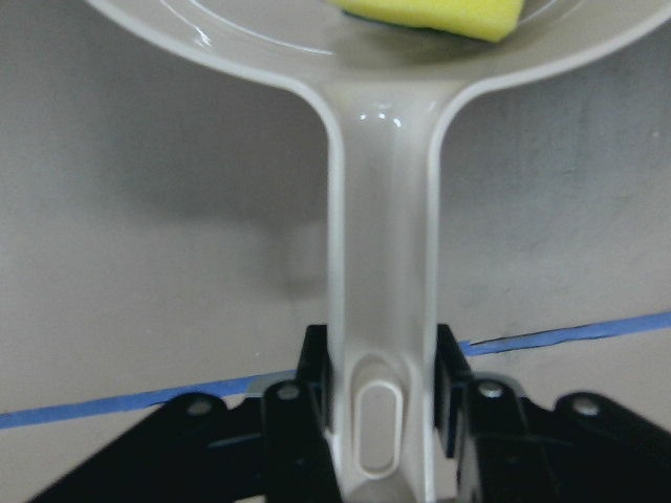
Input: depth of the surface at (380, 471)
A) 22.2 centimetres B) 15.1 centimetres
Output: B
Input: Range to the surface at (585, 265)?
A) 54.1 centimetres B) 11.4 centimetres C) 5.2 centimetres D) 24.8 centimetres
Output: D
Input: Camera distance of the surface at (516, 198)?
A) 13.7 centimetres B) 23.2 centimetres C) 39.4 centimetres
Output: B
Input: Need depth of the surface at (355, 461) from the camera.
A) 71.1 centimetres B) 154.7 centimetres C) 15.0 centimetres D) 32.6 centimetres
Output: C
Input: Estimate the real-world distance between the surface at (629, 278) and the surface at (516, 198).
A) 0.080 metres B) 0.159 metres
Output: A
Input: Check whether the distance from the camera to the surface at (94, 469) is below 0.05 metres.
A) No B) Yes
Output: A
